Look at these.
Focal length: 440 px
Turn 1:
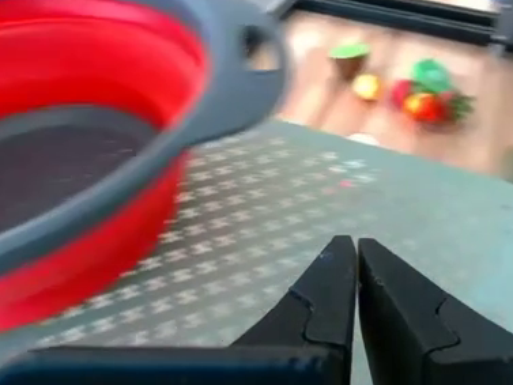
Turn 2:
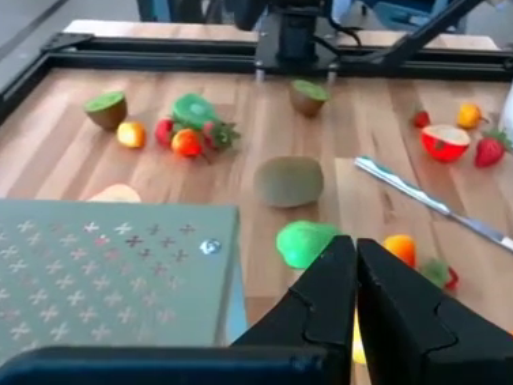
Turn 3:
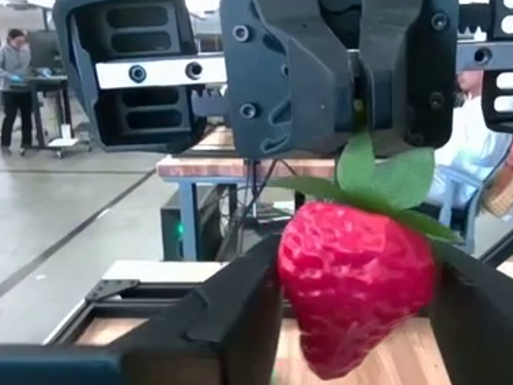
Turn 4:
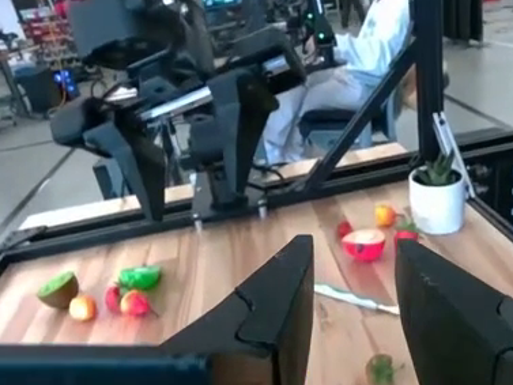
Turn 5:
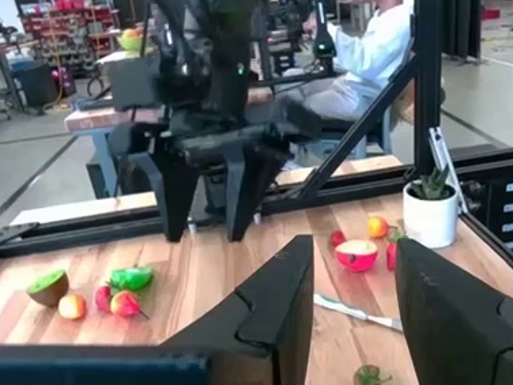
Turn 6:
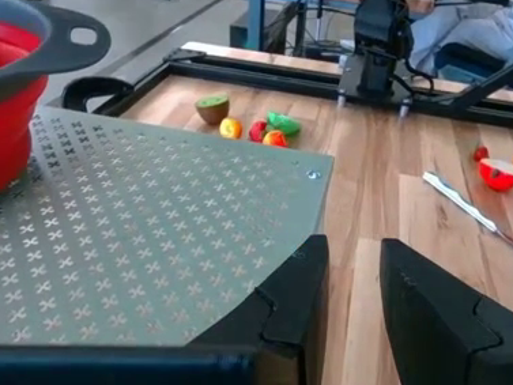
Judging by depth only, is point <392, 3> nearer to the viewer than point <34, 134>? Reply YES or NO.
NO.

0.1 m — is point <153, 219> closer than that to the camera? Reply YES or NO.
NO.

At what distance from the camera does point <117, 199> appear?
0.261 m.

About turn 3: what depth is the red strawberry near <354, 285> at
0.087 m.

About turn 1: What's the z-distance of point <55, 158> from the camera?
0.249 m.

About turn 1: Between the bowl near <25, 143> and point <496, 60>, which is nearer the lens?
The bowl near <25, 143>.

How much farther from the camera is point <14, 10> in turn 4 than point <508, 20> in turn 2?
2.587 m.

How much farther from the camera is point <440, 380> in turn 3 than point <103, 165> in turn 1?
0.253 m.

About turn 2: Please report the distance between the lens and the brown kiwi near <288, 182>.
0.430 m.

